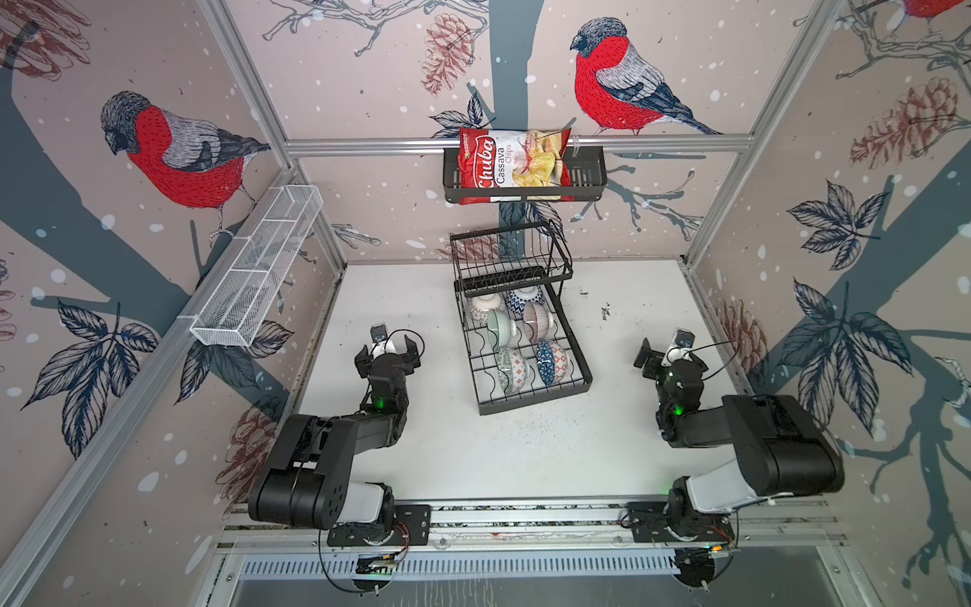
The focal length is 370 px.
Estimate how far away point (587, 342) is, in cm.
104.8
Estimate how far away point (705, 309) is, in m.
1.152
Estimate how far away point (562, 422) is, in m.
0.886
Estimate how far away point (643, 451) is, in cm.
86.2
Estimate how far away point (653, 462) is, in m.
0.834
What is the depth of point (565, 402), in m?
0.919
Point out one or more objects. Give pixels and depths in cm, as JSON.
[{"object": "white red dotted bowl", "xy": [484, 305], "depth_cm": 103.3}, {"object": "orange and blue patterned bowl", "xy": [518, 298], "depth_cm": 104.8}]
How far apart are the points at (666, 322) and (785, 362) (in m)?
0.288
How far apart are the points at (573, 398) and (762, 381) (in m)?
0.496
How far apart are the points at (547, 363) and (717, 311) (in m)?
0.591
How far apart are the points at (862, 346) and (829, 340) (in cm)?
6.8
